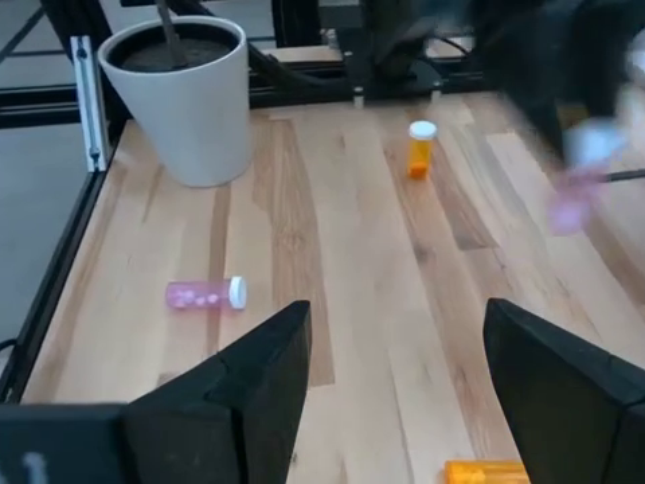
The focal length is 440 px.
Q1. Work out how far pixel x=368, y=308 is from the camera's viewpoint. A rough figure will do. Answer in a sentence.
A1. In camera coordinates, pixel x=368, y=308 has a depth of 371 mm.

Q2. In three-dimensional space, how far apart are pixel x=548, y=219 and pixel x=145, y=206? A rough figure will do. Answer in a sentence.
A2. From pixel x=548, y=219 to pixel x=145, y=206 it is 422 mm.

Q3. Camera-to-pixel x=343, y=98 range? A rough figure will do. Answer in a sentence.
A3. The depth at pixel x=343, y=98 is 600 mm.

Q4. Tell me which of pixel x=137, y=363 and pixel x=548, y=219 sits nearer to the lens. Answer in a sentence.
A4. Between pixel x=137, y=363 and pixel x=548, y=219, the lens is nearest to pixel x=137, y=363.

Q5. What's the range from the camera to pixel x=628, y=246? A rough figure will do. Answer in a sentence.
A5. Pixel x=628, y=246 appears at a camera distance of 396 mm.

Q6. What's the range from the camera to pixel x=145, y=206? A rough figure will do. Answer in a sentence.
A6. The depth at pixel x=145, y=206 is 478 mm.

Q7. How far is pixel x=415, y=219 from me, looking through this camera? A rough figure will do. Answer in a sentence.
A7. The z-distance from the camera to pixel x=415, y=219 is 440 mm.

